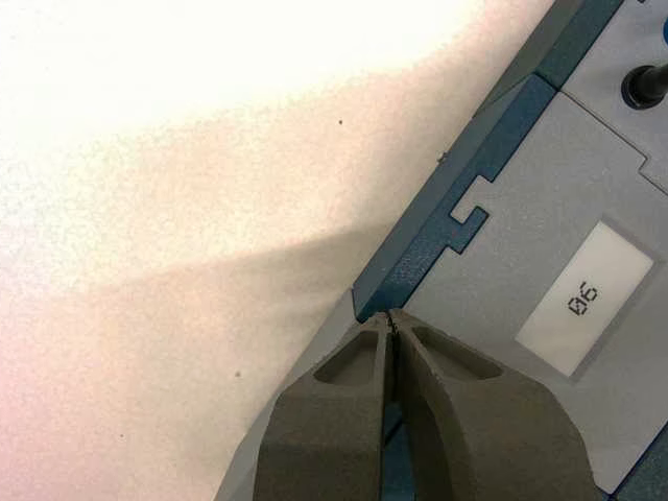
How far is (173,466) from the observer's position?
168 mm

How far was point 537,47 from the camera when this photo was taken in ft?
0.470

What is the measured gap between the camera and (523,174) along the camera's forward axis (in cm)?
13.9

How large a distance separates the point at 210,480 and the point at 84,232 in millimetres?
100

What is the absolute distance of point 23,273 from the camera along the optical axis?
16.3 cm

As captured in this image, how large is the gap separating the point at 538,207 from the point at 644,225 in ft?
0.119

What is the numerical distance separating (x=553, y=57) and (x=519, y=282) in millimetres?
71

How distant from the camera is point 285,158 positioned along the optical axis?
159mm

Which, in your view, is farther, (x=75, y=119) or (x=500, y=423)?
(x=75, y=119)

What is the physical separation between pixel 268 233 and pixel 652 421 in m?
0.147

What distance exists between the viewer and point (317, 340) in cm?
16.0

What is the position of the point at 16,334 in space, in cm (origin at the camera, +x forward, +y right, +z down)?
(16.5, -11.2, 3.0)

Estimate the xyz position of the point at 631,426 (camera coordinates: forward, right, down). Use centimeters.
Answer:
(14.7, 10.1, 6.0)

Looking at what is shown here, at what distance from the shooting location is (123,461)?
168mm

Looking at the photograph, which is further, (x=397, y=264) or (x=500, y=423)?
(x=397, y=264)

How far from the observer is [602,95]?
136 millimetres

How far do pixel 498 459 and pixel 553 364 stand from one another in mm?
91

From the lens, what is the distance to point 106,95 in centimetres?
15.8

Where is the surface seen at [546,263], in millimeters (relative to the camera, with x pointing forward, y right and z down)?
(143, 69, 4)

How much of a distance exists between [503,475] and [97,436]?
6.04 inches
